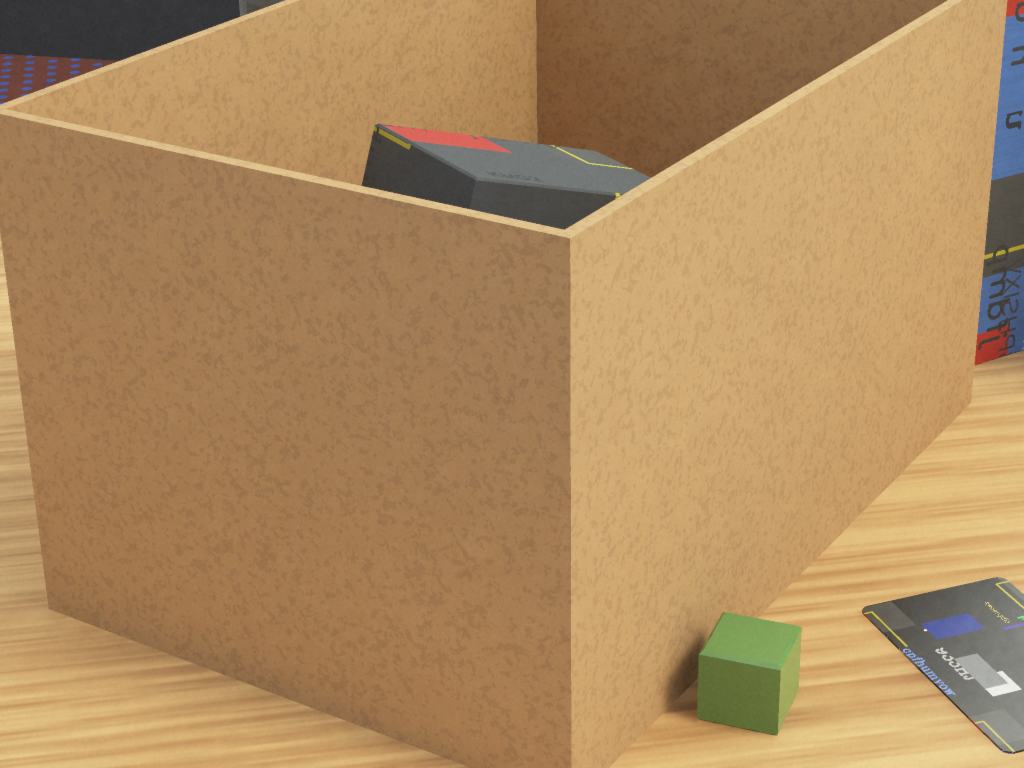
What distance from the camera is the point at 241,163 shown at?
1.831 feet

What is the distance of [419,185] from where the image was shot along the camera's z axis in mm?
660

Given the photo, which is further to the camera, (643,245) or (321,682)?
(321,682)

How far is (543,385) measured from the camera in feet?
1.729

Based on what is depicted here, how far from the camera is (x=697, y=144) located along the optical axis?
82.4 cm

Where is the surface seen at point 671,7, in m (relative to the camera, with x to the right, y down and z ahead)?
(0.062, -0.147, 0.807)

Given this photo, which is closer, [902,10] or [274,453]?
[274,453]

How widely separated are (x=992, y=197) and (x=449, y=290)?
1.125 feet

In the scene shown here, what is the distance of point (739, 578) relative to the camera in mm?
645

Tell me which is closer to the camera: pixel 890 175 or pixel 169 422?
pixel 169 422

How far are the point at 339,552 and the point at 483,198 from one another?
122mm

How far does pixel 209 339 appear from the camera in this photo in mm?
588

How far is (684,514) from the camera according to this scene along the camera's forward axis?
59.9cm

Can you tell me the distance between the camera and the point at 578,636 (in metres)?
0.558

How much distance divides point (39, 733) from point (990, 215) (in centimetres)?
41.6

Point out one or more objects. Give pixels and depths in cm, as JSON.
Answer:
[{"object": "card", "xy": [966, 650], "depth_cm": 64.5}]

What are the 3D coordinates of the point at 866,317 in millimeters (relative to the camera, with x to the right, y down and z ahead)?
(118, -22, 688)

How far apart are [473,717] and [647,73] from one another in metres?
0.330
